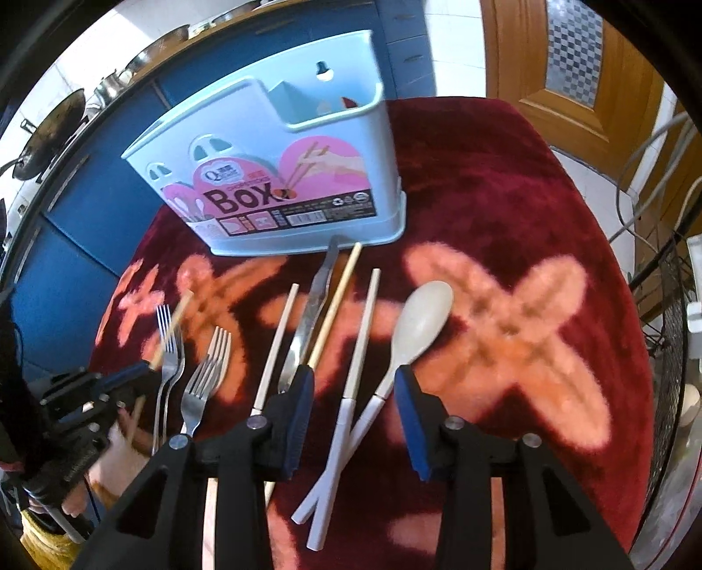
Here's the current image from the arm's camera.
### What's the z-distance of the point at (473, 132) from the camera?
~23.7 cm

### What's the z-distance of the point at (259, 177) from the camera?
~14.2 cm

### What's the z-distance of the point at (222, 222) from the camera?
~18.6 cm

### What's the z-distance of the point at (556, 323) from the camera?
~13.4 cm

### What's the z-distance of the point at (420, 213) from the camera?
~20.0 cm

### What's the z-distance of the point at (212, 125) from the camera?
~10.6 cm

